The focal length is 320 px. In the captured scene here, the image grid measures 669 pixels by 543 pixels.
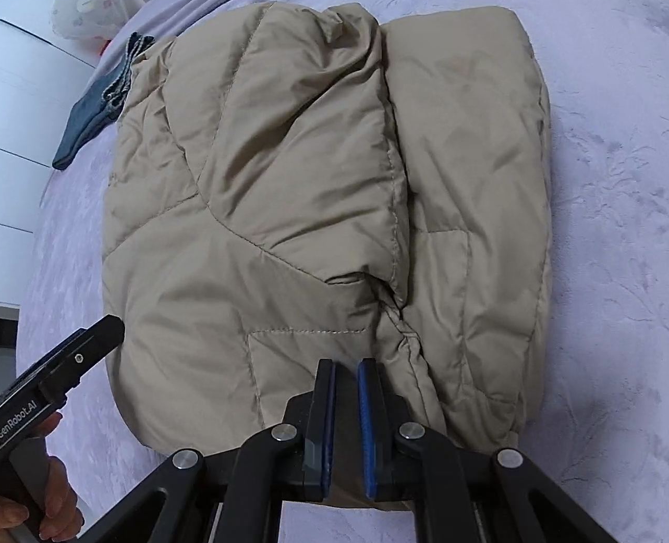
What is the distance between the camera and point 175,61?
0.162m

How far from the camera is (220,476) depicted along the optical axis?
0.063 meters

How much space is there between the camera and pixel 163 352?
126mm

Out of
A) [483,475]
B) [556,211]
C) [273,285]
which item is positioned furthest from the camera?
[556,211]

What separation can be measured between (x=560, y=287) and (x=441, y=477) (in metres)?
0.135

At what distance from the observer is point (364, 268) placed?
0.342 ft

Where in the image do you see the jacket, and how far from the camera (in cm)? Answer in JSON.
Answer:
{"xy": [300, 194], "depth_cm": 11.6}

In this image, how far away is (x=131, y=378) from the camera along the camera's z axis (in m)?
0.143

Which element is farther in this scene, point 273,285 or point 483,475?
point 273,285

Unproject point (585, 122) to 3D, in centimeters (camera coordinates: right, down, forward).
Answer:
(16.0, -10.0, 14.4)

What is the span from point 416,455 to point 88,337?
0.576ft

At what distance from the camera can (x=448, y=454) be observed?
63 mm

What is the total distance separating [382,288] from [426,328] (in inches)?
0.80

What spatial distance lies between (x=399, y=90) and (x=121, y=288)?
0.178 m

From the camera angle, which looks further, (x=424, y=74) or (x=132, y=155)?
(x=132, y=155)

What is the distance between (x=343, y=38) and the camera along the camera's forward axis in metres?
0.131

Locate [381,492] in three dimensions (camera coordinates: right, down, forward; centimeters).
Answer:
(1.0, 5.0, 5.9)

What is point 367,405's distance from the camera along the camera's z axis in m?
0.085
